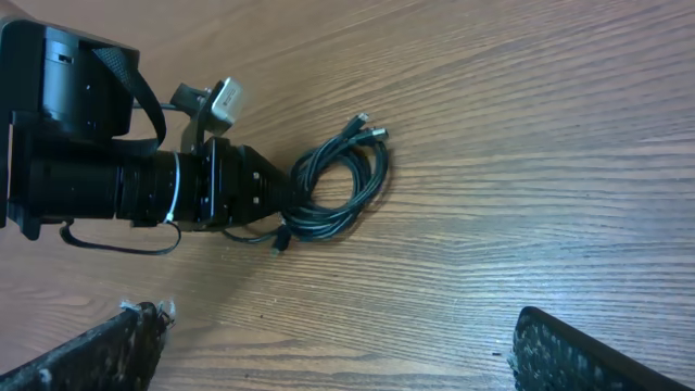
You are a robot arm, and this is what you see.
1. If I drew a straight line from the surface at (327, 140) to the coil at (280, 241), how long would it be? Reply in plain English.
Just about 4.8 inches.
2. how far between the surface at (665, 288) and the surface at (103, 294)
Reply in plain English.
It comes to 23.4 inches.
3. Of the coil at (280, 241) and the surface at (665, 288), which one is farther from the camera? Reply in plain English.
the coil at (280, 241)
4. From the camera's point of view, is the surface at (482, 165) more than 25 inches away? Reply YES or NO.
NO.
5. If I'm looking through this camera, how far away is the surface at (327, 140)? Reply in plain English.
15.4 inches from the camera.
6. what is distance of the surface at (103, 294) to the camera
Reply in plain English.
About 18.9 inches.
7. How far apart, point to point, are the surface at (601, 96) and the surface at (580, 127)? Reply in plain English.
Around 1.2 inches, point to point.
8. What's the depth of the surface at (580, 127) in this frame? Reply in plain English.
I'd estimate 10.4 inches.
